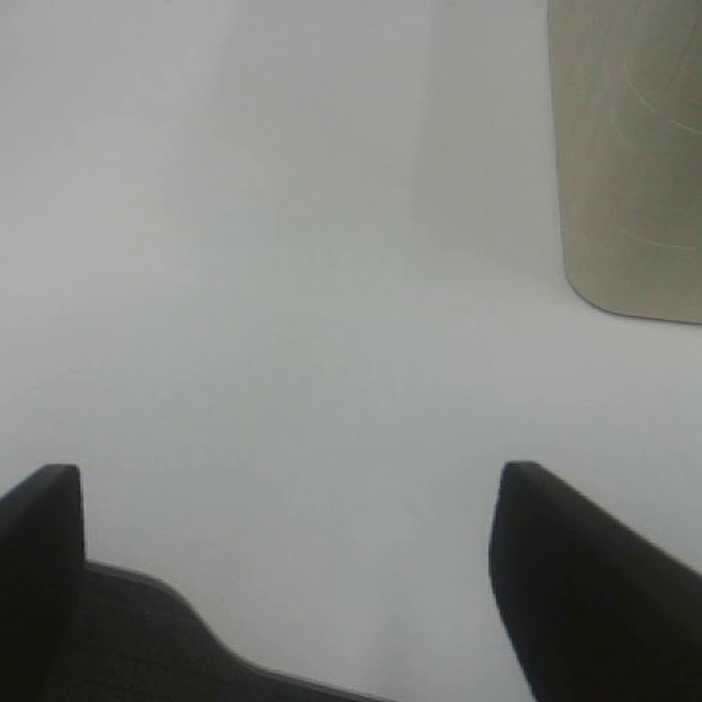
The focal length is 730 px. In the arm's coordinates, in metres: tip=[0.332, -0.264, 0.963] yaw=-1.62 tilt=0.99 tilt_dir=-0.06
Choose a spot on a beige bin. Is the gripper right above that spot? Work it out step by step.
Beige bin: at (653, 160)
Going straight down, the gripper lands: below the image
Offset right in the image ≈ 0.166 m
Offset up in the image ≈ 0.201 m
Image right, in the arm's axes = (cos(yaw), sin(yaw)) = (cos(-1.62), sin(-1.62)) = (-0.049, -0.999)
Image up, in the arm's axes = (-sin(yaw), cos(yaw)) = (0.999, -0.049)
Move = offset right × image right + offset up × image up = 0.166 × (-0.049, -0.999) + 0.201 × (0.999, -0.049) = (0.193, -0.176) m
Target = tip + move = (0.332, -0.264) + (0.193, -0.176) = (0.525, -0.440) m
Length of the move = √(0.193² + (-0.176)²) = 0.261 m
Lined up (within 0.02 m)? 0.261 ≥ 0.02, so no
